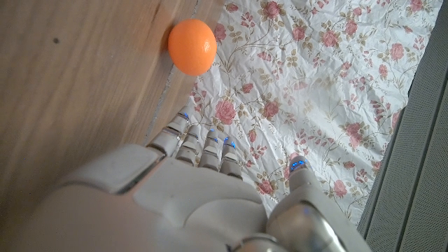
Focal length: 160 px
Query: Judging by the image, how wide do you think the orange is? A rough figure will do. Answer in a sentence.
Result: A gripper closing on the orange needs an opening of about 7 cm.
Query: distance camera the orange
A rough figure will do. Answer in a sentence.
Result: As far as I can tell, the orange is 22 cm from the camera.
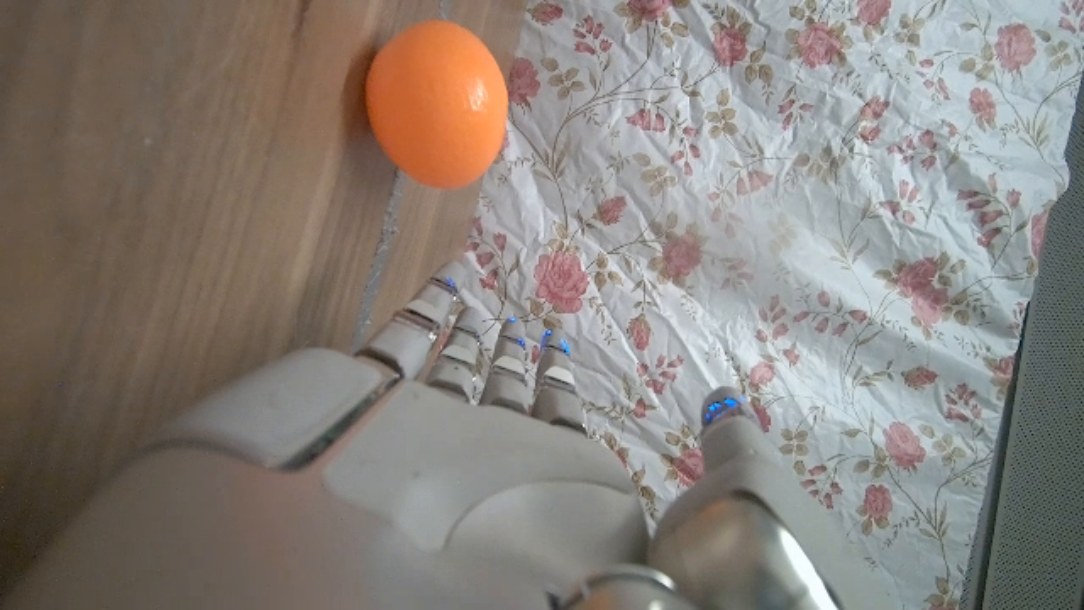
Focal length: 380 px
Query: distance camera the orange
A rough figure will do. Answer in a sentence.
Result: As far as I can tell, the orange is 18 cm from the camera.
